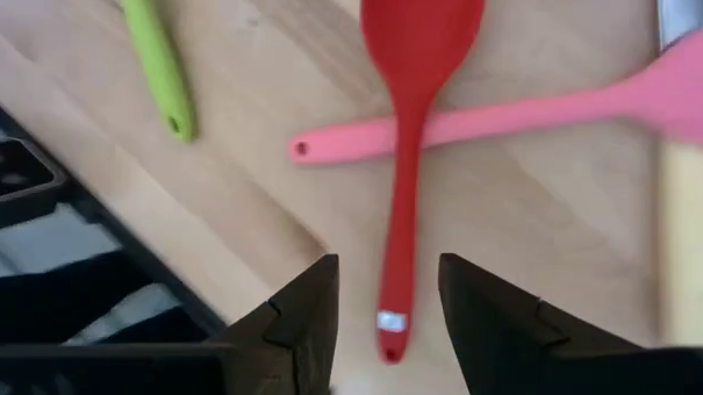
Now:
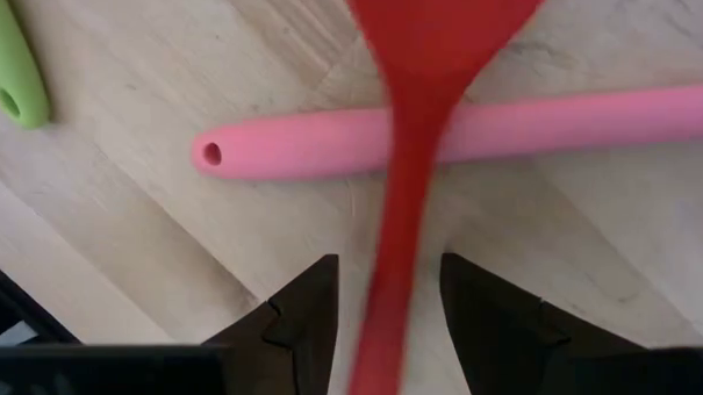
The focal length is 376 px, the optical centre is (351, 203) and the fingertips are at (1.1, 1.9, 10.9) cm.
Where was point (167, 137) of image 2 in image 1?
[269, 141]
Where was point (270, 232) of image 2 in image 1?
[336, 198]
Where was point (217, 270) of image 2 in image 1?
[297, 231]
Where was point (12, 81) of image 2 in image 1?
[177, 111]
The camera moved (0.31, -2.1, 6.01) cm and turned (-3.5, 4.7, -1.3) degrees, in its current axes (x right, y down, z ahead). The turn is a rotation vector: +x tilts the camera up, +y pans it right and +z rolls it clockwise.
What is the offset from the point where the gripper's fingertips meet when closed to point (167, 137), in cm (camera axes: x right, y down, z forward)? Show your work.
Same point in image 1: (269, 141)
Lens distortion: small
Without the rotation = (269, 141) rotated by (3.5, -4.7, 1.3) degrees = (237, 113)
Shift in x = 237 - 167 = 70 px
Pixels from centre = 237 - 351 = -114 px
Depth = (focal length * move right - pixels from centre * move ahead) / shift = (376 * 0.31 - (-114) * 6.01) / 70 = (116.56 - (-685.14)) / 70 = 801.7 / 70 = 11.5 cm
Right of the camera = (x - centre x) * depth / focal length = (167 - 351) * 11.5 / 376 = -5.6 cm
Down from the camera = (y - centre y) * depth / focal length = (137 - 203) * 11.5 / 376 = -2.0 cm
Offset = (right, down, depth) - fingertips = (-5.6, -2.0, 11.5) - (1.1, 1.9, 10.9) = (-6.7, -3.9, 0.6) cm
Between the fingers? no
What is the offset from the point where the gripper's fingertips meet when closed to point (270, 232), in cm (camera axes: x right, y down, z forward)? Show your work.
Same point in image 1: (336, 198)
Lens distortion: small
Without the rotation = (336, 198) rotated by (3.5, -4.7, 1.3) degrees = (305, 174)
Shift in y = 174 - 232 = -58 px
Pixels from centre = 174 - 203 = -29 px
Depth = (focal length * move down - pixels from centre * move ahead) / shift = (376 * (-2.1) - (-29) * 6.01) / (-58) = (-789.6 - (-174.29)) / (-58) = -615.31 / (-58) = 10.6 cm
Right of the camera = (x - centre x) * depth / focal length = (270 - 351) * 10.6 / 376 = -2.3 cm
Down from the camera = (y - centre y) * depth / focal length = (232 - 203) * 10.6 / 376 = 0.8 cm
Offset = (right, down, depth) - fingertips = (-2.3, 0.8, 10.6) - (1.1, 1.9, 10.9) = (-3.4, -1.1, -0.3) cm
Between the fingers? maybe
